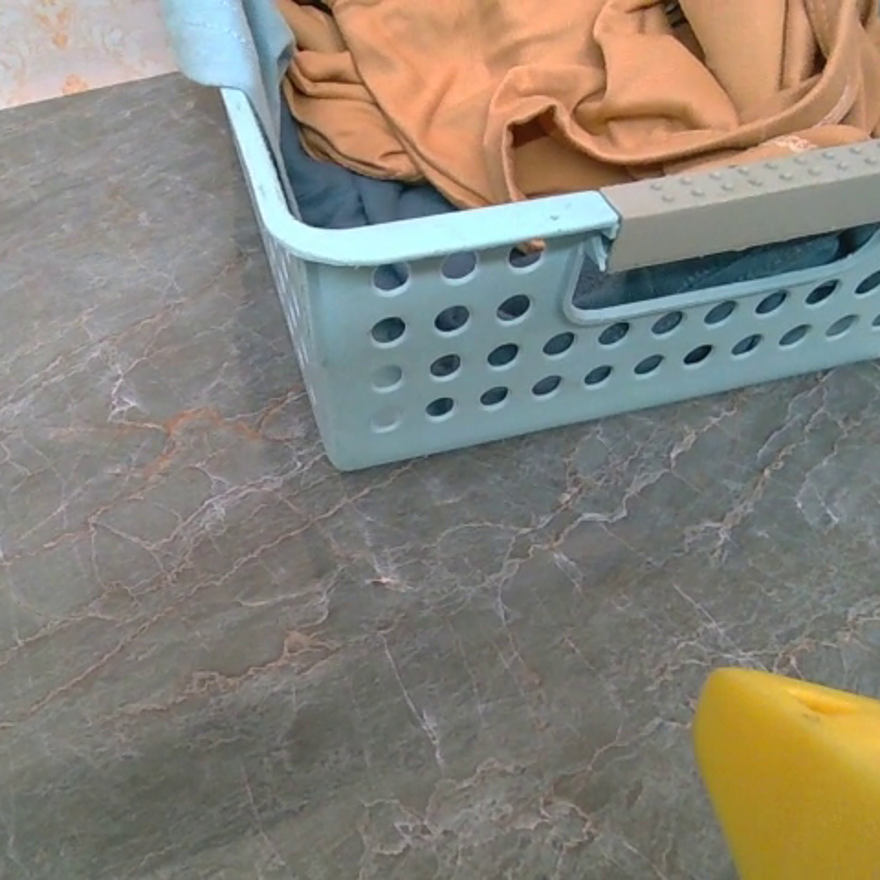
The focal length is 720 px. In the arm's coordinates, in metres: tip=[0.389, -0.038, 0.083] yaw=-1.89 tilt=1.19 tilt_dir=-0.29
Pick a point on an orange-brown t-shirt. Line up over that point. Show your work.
Orange-brown t-shirt: at (549, 83)
Spot straight below the gripper: (368, 833)
Offset right in the image ≈ 0.060 m
Offset up in the image ≈ 0.169 m
Image right, in the arm's axes = (cos(yaw), sin(yaw)) = (cos(-1.89), sin(-1.89)) = (-0.314, -0.949)
Image up, in the arm's axes = (-sin(yaw), cos(yaw)) = (0.949, -0.314)
Move = offset right * image right + offset up * image up = 0.060 * (-0.314, -0.949) + 0.169 * (0.949, -0.314) = (0.142, -0.110) m
Goal = tip + move = (0.389, -0.038) + (0.142, -0.110) = (0.531, -0.148) m
Length of the move = sqrt(0.142^2 + (-0.110)^2) = 0.180 m
Lined up to begin with (within 0.02 m)? 0.180 >= 0.02, so no
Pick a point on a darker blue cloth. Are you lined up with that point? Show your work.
Darker blue cloth: at (347, 193)
Spot straight below the gripper: (368, 833)
Offset right in the image ≈ 0.002 m
Offset up in the image ≈ 0.176 m
Image right, in the arm's axes = (cos(yaw), sin(yaw)) = (cos(-1.89), sin(-1.89)) = (-0.314, -0.949)
Image up, in the arm's axes = (-sin(yaw), cos(yaw)) = (0.949, -0.314)
Move = offset right * image right + offset up * image up = 0.002 * (-0.314, -0.949) + 0.176 * (0.949, -0.314) = (0.166, -0.057) m
Goal = tip + move = (0.389, -0.038) + (0.166, -0.057) = (0.555, -0.095) m
Length of the move = sqrt(0.166^2 + (-0.057)^2) = 0.176 m
Lined up (within 0.02 m)? 0.176 >= 0.02, so no
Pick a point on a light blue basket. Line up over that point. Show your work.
Light blue basket: at (475, 349)
Spot straight below the gripper: (368, 833)
Offset right in the image ≈ 0.031 m
Offset up in the image ≈ 0.092 m
Image right, in the arm's axes = (cos(yaw), sin(yaw)) = (cos(-1.89), sin(-1.89)) = (-0.314, -0.949)
Image up, in the arm's axes = (-sin(yaw), cos(yaw)) = (0.949, -0.314)
Move = offset right * image right + offset up * image up = 0.031 * (-0.314, -0.949) + 0.092 * (0.949, -0.314) = (0.078, -0.058) m
Goal = tip + move = (0.389, -0.038) + (0.078, -0.058) = (0.467, -0.096) m
Length of the move = sqrt(0.078^2 + (-0.058)^2) = 0.097 m
Lined up to begin with (within 0.02 m)? 0.097 >= 0.02, so no
